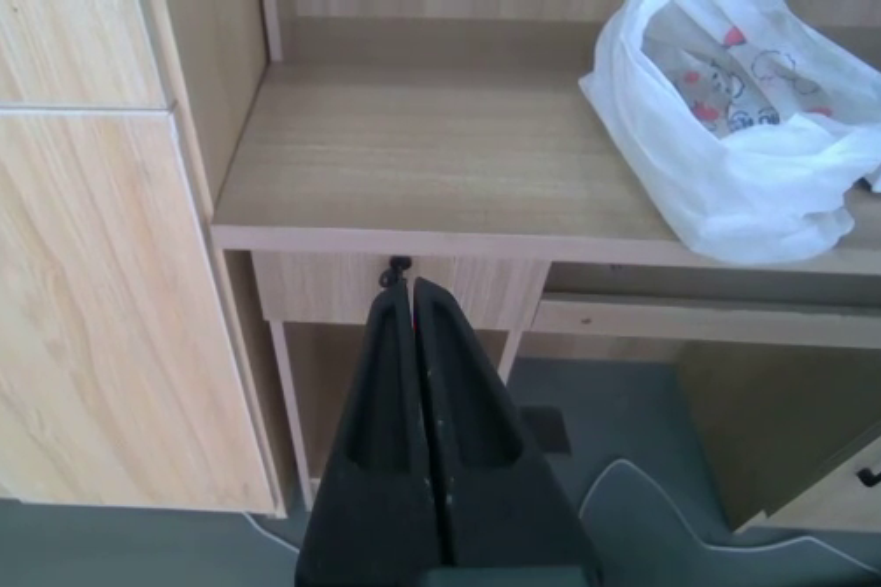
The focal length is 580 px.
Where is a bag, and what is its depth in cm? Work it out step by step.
Pixel: (815, 116)
Opposite edges: (605, 29), (843, 202)
Size in pixels = sqrt((843 - 605)^2 + (202 - 29)^2) = 294 px
Actual size: about 24.2 cm
Depth = focal length * actual size / size in pixels = 580 * 24.2 / 294 = 47.7 cm
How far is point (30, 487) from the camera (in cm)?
85.2
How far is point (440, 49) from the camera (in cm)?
68.1
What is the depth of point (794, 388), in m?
0.817
